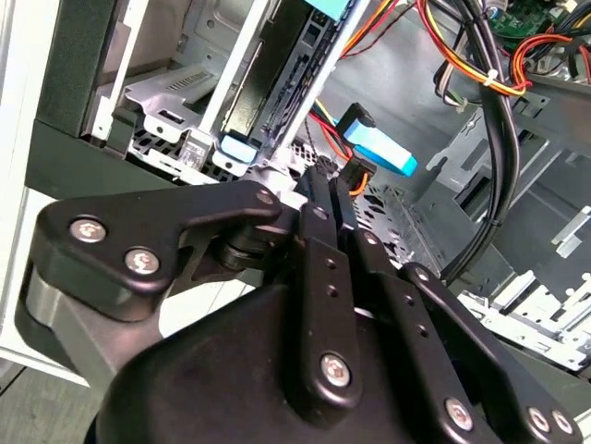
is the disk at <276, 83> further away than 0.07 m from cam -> Yes.
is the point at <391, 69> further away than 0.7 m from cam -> No.
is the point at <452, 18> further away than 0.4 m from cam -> No.
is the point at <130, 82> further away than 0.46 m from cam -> No.
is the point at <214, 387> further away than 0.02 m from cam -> Yes.
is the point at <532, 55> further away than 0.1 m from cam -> Yes.
